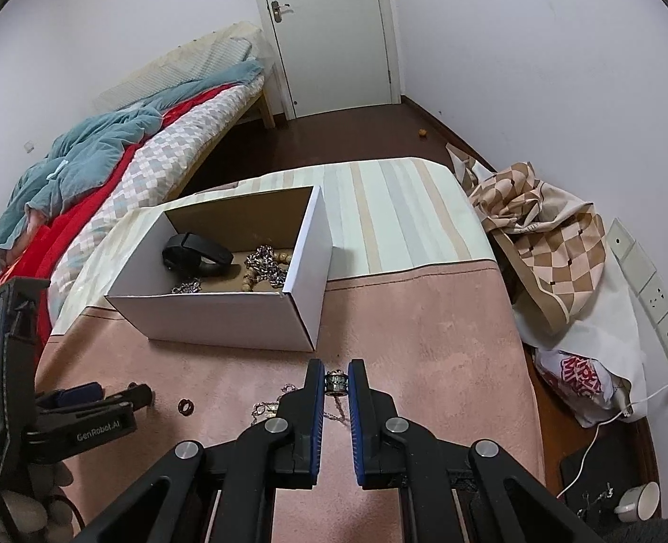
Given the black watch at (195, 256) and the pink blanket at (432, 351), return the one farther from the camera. black watch
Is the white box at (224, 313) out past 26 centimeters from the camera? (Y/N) N
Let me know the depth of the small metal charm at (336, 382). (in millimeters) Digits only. 106
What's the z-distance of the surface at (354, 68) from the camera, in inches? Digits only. 72.2
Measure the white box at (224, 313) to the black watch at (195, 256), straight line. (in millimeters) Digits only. 110
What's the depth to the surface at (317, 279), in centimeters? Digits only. 22.0
